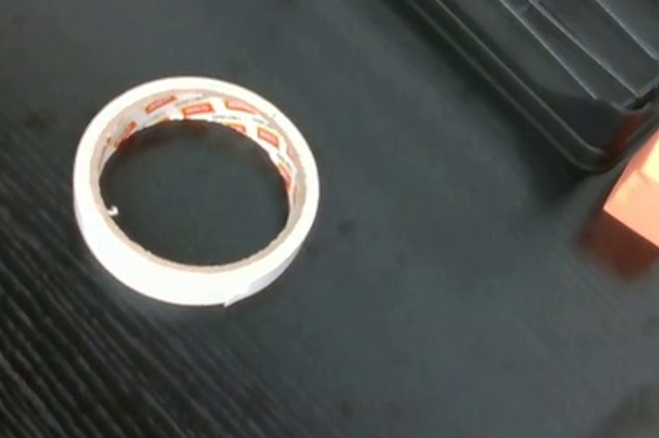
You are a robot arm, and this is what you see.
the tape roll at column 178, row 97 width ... 9.3 centimetres.
